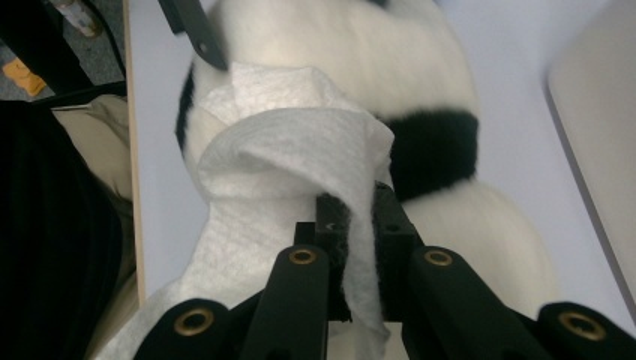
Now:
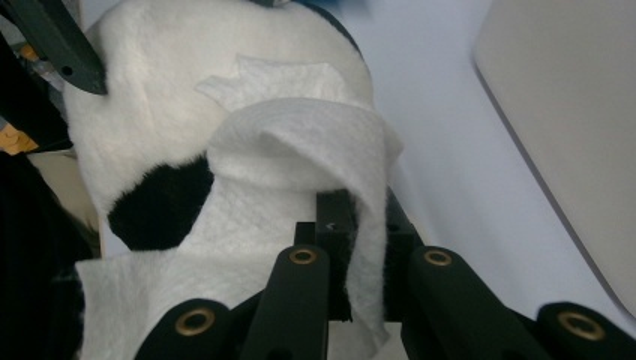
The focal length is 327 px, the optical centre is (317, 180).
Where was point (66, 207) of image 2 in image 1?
[94, 171]
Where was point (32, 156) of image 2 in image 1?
[57, 112]
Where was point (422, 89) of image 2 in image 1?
[484, 102]
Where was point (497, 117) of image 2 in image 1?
[559, 144]
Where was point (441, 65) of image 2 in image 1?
[508, 77]
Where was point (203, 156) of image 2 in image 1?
moved
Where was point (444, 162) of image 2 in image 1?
[498, 186]
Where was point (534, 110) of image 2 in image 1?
[610, 149]
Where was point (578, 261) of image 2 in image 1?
[622, 308]
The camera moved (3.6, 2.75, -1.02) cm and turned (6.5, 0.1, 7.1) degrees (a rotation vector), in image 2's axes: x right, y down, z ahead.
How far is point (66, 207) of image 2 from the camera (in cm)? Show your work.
Same point in image 1: (94, 171)
Lens distortion: small
Corrected for the turn = (94, 171) rotated by (-6.5, -0.1, -7.1) degrees = (94, 236)
Parallax in y = 236 − 207 = 29 px
Pixels from centre = 236 − 180 = 56 px
Depth = (focal length × move down − pixels from centre × move ahead) ÷ parallax = (327 × 2.75 − 56 × (-1.02)) ÷ 29 = (899.25 − (-57.12)) ÷ 29 = 956.37 ÷ 29 = 33.0 cm
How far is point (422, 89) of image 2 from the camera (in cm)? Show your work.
Same point in image 1: (484, 102)
Lens distortion: small
Corrected for the turn = (484, 102) rotated by (-6.5, -0.1, -7.1) degrees = (471, 121)
Parallax in x = 471 − 422 = 49 px
Pixels from centre = 471 − 317 = 154 px
Depth = (focal length × move right − pixels from centre × move ahead) ÷ parallax = (327 × 3.6 − 154 × (-1.02)) ÷ 49 = (1177.2 − (-157.08)) ÷ 49 = 1334.28 ÷ 49 = 27.2 cm
